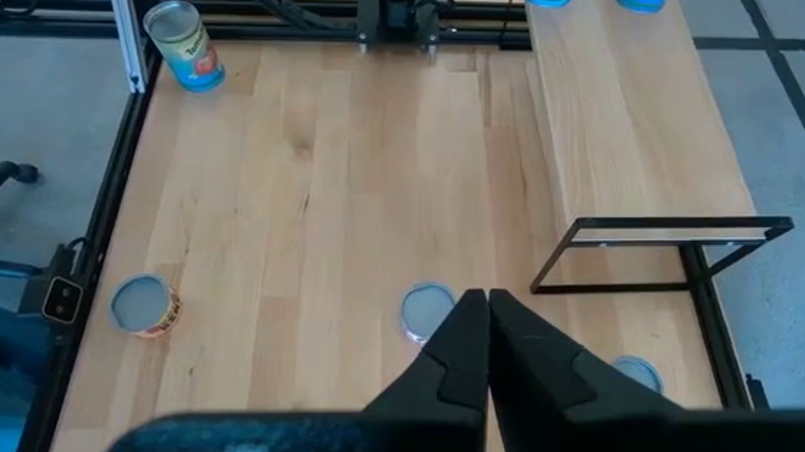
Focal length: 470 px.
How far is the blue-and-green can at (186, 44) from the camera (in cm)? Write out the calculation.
Real span ≈ 6.6 cm
Edge pixels: (164, 59), (207, 32)
Span in pixels = √((207 − 164)² + (59 − 32)²) = 51 px
Depth = focal length × real span ÷ span in pixels = 470 × 6.6 ÷ 51 = 60.8 cm
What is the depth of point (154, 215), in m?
0.58
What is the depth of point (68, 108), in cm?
159.8
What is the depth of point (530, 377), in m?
0.07
